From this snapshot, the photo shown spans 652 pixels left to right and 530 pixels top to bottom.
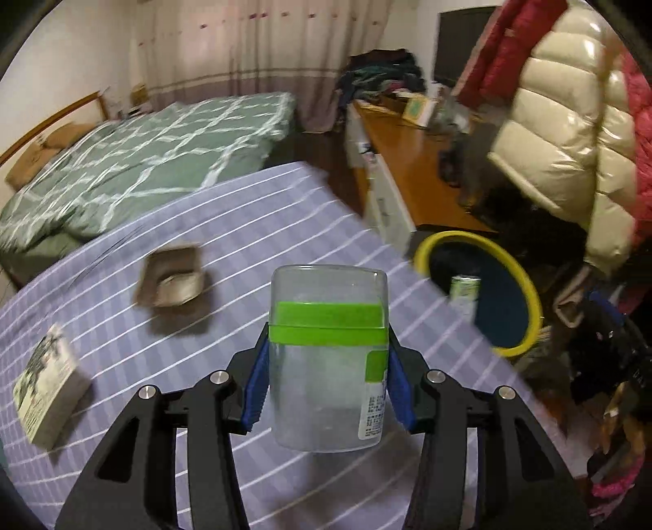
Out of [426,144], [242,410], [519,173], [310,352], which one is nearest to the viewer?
[242,410]

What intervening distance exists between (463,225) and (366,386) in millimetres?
676

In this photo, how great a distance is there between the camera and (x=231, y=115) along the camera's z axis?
47.32 inches

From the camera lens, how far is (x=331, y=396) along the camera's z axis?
8.4cm

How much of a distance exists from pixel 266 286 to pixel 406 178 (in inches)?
28.29

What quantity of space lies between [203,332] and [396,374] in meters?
0.17

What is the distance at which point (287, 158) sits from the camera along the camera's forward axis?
134.0 cm

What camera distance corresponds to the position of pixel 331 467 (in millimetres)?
130

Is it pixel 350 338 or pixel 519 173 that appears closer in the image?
pixel 350 338

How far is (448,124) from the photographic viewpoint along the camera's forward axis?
1236 millimetres

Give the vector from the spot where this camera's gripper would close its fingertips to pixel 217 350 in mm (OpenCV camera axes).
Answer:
(-86, 31, 52)

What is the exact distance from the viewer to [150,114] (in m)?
1.43

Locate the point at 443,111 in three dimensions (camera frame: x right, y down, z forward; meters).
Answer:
(0.773, -1.020, 1.259)

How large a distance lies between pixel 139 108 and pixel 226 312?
338.2 centimetres

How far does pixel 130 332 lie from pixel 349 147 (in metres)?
1.93

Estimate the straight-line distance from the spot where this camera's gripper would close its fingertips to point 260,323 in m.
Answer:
0.09

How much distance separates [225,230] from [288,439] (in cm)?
23.2

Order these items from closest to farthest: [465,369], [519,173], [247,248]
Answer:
[465,369]
[247,248]
[519,173]

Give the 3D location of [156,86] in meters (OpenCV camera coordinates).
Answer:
(-1.978, -2.152, 1.847)

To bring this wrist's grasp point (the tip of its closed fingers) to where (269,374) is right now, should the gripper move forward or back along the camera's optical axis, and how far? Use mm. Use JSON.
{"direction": "back", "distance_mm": 40}

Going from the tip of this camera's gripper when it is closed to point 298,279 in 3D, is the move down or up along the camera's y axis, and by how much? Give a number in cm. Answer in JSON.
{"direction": "up", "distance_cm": 3.1}

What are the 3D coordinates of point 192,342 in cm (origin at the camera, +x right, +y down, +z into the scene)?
(-11.1, 6.2, 18.4)

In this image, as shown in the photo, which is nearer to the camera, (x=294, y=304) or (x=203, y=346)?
(x=294, y=304)

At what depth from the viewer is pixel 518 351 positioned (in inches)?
9.54

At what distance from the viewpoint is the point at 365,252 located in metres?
0.26

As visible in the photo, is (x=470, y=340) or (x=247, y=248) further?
(x=247, y=248)

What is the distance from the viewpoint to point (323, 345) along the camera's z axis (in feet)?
0.28
